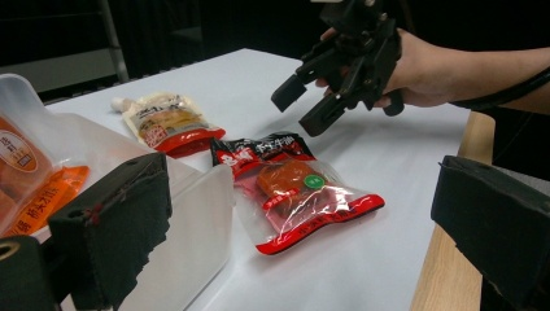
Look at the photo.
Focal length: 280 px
Of the spot at pixel (x=52, y=61) and the spot at pixel (x=439, y=86), the one farther from the camera is the spot at pixel (x=52, y=61).
The camera depth at the spot at pixel (x=385, y=271) is 195 millimetres.
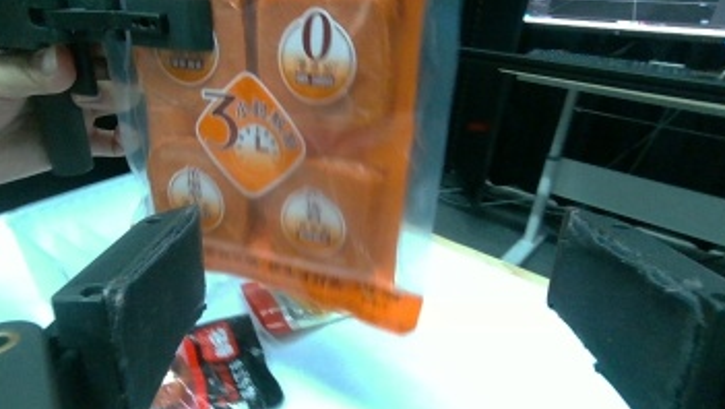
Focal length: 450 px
Of the spot at pixel (x=269, y=48) and the spot at pixel (x=645, y=162), the one farther from the camera is the spot at pixel (x=645, y=162).
The camera depth at the spot at pixel (x=476, y=42) is 1812 millimetres.
